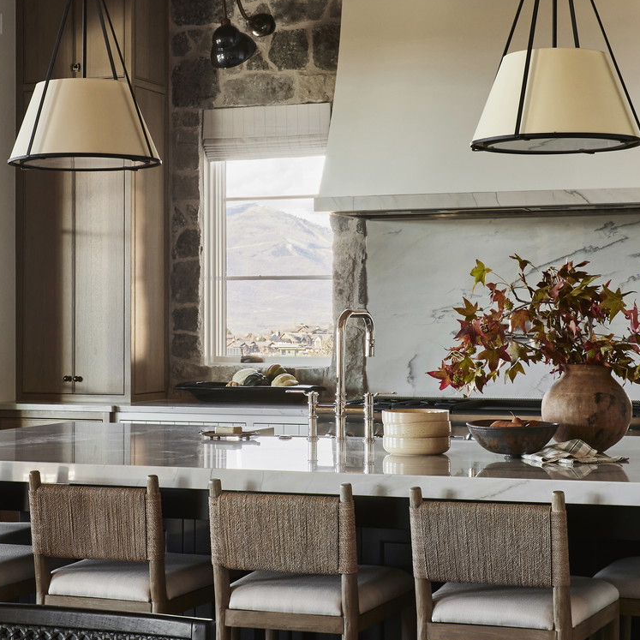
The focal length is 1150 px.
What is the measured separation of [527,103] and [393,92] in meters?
2.34

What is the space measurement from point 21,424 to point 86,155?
8.76ft

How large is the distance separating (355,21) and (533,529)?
3.34m

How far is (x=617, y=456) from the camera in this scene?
9.66ft

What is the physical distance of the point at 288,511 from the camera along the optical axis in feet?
8.47

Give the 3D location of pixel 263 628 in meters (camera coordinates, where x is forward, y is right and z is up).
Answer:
(2.84, -0.14, -0.75)

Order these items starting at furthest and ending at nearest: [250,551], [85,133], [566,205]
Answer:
[566,205] > [85,133] > [250,551]

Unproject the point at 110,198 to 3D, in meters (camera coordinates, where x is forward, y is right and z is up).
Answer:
(5.60, -1.01, 0.59)

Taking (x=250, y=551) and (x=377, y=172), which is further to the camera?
(x=377, y=172)

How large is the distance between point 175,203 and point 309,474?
343 cm

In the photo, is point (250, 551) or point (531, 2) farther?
point (531, 2)

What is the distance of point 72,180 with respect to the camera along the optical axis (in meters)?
5.68

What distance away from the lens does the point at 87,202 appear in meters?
5.65

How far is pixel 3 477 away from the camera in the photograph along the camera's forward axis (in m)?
3.04

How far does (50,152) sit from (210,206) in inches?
109

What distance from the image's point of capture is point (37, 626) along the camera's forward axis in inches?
70.1

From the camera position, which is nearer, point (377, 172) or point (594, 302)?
point (594, 302)

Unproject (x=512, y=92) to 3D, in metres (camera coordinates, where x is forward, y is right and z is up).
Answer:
(2.84, 0.48, 0.57)

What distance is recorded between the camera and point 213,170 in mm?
5953

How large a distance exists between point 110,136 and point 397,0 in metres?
2.32

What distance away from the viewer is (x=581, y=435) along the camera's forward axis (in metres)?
2.94

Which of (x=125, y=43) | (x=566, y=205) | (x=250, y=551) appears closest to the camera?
(x=250, y=551)

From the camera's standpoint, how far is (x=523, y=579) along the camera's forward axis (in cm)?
240
